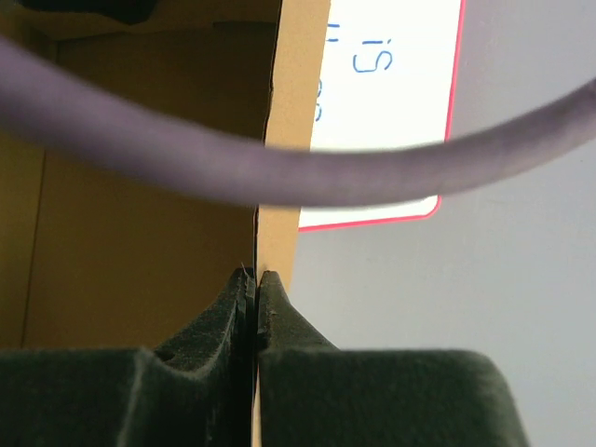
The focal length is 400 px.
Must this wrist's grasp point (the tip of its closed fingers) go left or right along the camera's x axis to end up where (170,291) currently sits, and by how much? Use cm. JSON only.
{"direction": "left", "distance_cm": 5.1}

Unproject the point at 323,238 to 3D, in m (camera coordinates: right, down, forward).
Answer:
(0.039, 0.024, 0.639)

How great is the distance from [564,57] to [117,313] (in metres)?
0.532

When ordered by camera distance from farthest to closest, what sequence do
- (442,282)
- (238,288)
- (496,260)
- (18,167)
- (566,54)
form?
1. (442,282)
2. (496,260)
3. (566,54)
4. (18,167)
5. (238,288)

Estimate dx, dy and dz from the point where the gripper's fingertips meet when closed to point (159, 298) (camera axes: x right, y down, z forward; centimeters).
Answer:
(-5.7, 1.9, 5.7)

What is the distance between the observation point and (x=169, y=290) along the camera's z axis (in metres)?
0.204

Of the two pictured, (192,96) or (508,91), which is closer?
(192,96)

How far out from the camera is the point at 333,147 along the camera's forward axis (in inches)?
17.78

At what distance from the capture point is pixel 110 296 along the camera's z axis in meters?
0.214

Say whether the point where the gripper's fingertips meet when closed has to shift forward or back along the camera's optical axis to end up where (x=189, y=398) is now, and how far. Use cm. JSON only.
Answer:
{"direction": "back", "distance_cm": 10.2}

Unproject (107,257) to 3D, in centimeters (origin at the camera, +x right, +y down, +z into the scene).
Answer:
(-10.5, 1.9, 21.6)

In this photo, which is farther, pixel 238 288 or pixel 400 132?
pixel 400 132

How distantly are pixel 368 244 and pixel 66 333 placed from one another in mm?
464

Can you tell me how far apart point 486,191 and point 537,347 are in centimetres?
22.3

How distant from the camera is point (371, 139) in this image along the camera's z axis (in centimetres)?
46.6

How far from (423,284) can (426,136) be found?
226 mm

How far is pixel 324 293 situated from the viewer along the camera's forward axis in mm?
664

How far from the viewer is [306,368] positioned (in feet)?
0.106

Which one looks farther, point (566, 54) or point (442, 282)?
point (442, 282)

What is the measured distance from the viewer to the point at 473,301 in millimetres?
585

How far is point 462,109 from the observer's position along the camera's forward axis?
20.78 inches

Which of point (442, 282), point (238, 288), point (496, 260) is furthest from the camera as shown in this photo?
point (442, 282)

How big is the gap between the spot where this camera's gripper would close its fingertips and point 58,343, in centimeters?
15.2

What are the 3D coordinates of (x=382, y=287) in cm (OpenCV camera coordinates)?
(12.8, 9.8, 62.8)

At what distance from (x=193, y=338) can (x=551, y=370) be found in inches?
24.47

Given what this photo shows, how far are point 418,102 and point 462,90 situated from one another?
8.7 cm

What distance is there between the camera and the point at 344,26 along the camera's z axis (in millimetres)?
419
